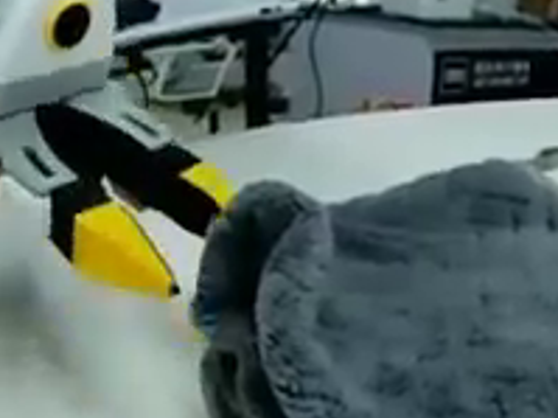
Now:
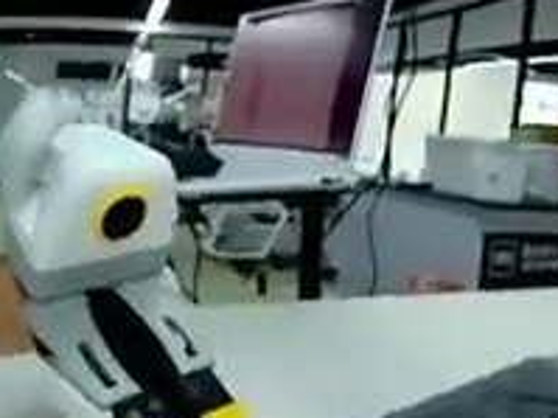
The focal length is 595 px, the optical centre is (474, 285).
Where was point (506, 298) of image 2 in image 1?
[460, 110]
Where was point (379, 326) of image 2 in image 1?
[334, 140]
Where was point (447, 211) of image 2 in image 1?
[396, 32]
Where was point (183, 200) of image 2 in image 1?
[124, 44]
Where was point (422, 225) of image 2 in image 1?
[370, 48]
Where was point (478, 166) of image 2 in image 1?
out of view
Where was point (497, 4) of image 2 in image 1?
out of view
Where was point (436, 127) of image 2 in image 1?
out of view
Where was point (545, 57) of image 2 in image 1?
out of view
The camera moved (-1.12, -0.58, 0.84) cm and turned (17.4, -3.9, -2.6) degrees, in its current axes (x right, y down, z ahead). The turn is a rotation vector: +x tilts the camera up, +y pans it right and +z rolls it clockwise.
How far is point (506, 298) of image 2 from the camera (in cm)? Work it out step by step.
In image 1: (460, 110)
Lens distortion: small
Without the rotation = (460, 110) rotated by (-17.4, 3.9, 2.6) degrees = (504, 296)
Shift in x = 504 − 506 = -2 px, too small to triangulate
Depth by eye ≈ 75.5 cm
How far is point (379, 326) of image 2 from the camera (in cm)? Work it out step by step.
In image 1: (334, 140)
Lens distortion: small
Without the rotation = (334, 140) rotated by (-17.4, 3.9, 2.6) degrees = (382, 319)
Shift in y = 319 − 326 = -7 px, too small to triangulate
Depth by eye ≈ 57.5 cm
